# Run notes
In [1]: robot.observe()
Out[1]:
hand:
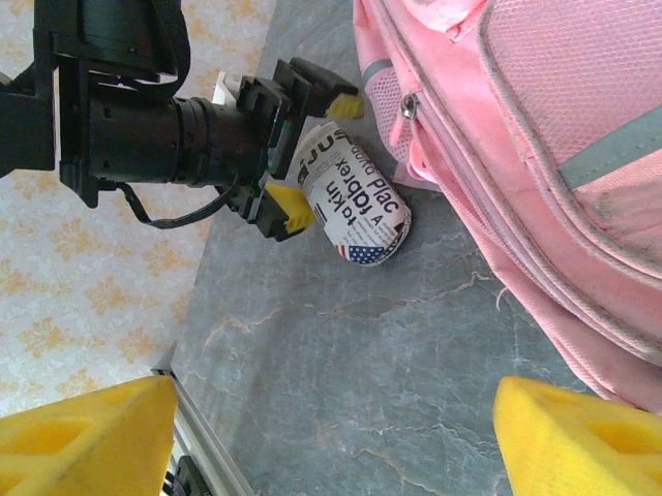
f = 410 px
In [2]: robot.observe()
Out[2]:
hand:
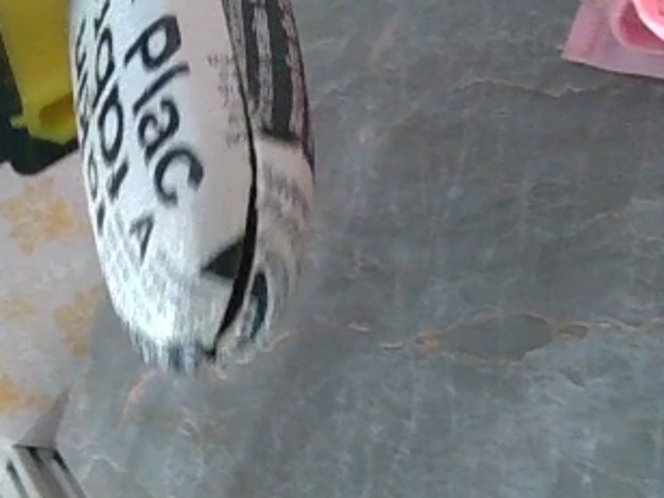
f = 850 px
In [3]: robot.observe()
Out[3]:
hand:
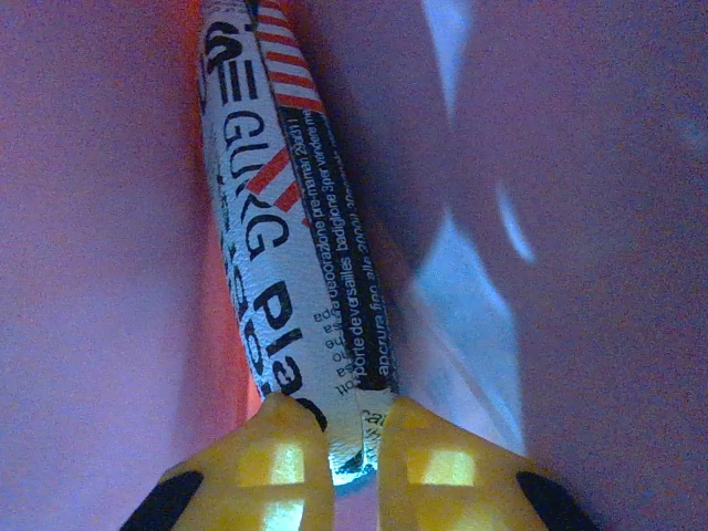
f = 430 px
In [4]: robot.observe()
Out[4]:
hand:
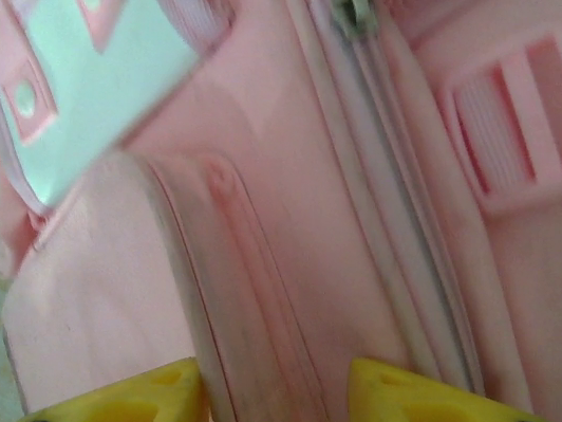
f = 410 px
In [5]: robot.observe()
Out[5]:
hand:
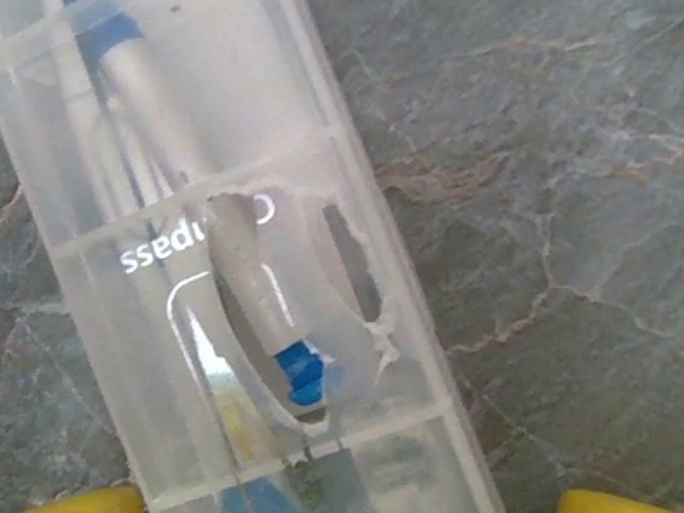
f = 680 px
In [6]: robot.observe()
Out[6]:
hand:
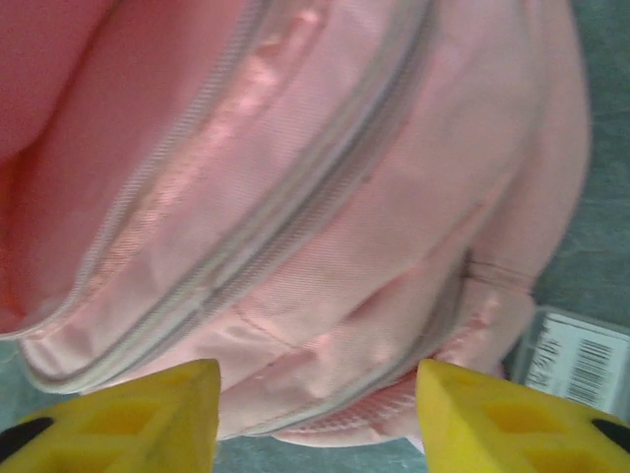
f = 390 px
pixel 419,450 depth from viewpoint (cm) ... 19.8
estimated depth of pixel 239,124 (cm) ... 11.2
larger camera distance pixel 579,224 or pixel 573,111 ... pixel 579,224
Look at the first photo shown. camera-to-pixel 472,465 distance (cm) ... 21.8
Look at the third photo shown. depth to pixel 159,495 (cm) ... 5.8
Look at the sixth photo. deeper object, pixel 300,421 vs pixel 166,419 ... pixel 300,421
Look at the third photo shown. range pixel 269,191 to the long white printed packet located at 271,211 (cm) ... 0.5
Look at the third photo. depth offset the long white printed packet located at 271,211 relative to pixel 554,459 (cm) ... 3.3
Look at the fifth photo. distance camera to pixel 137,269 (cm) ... 9.8
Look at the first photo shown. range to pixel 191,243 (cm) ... 65.9
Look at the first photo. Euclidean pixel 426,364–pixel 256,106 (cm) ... 20.6
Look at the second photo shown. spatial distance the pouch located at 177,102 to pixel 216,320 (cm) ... 3.4
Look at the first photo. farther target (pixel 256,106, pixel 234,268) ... pixel 234,268
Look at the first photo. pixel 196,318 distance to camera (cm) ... 56.2
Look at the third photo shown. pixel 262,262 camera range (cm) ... 9.7
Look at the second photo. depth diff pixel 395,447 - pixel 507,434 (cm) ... 4.1
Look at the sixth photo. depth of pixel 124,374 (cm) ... 14.8
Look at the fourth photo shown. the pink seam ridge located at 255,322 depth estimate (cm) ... 9.8
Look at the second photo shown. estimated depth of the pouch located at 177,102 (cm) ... 13.1
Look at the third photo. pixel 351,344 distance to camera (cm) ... 9.3
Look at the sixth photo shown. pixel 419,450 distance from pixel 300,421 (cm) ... 8.3
